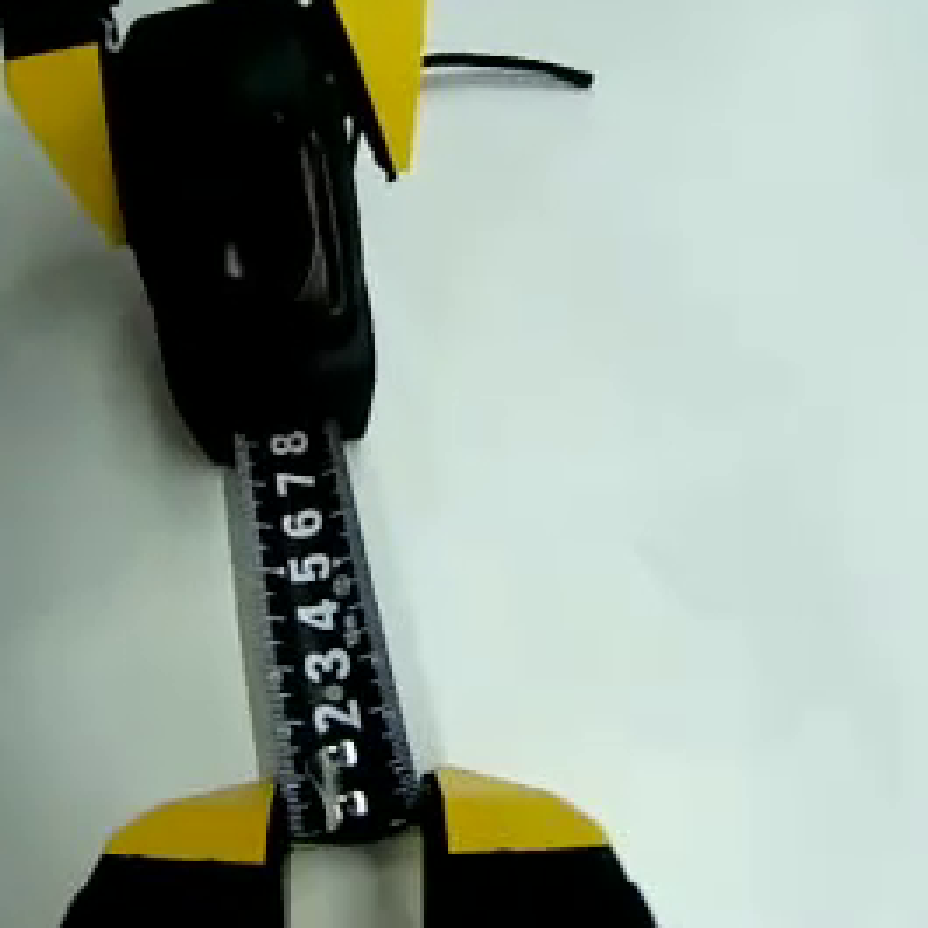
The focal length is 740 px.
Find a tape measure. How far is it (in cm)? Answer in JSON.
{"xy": [344, 775], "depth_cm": 11.4}
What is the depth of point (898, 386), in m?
0.17
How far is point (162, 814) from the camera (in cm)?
8.8
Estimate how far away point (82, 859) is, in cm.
11.8
